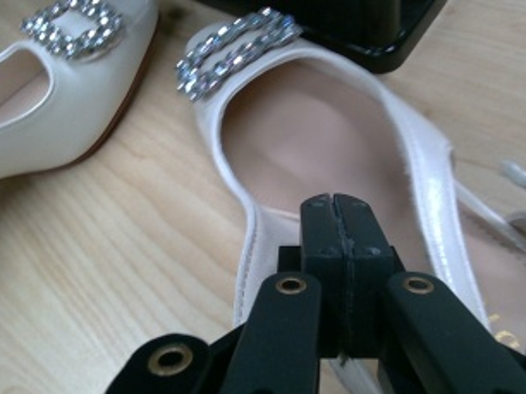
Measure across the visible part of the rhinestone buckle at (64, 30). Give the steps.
True size ≈ 5.5 cm
Edge pixels: (21, 30), (121, 30)
Size in pixels = 121 - 21 = 100 px
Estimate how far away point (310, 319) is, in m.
0.063
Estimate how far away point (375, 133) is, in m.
0.162
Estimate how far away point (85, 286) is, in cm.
19.0
